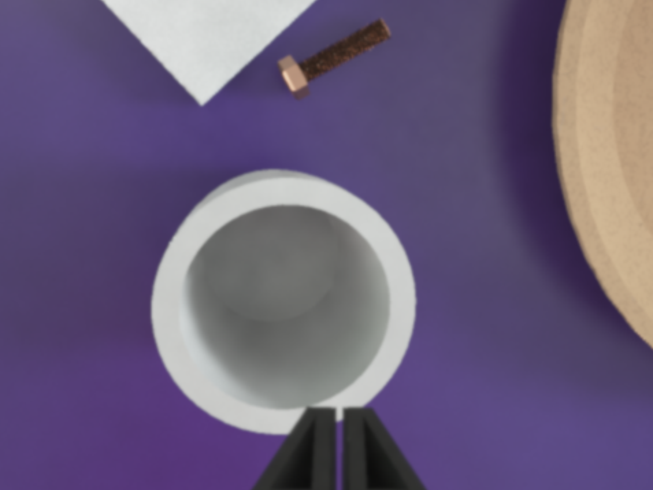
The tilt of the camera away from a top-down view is 13°.
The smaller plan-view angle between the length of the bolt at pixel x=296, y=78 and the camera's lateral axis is 28°.
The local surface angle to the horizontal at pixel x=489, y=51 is 0°.
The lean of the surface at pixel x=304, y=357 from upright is 3°.
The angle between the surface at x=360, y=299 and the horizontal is 87°.
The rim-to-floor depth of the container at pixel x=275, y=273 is 0.05 m.
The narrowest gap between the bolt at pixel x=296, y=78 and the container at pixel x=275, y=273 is 0.02 m.
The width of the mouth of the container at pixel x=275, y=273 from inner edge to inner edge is 0.04 m.
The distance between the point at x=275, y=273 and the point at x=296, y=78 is 0.05 m.
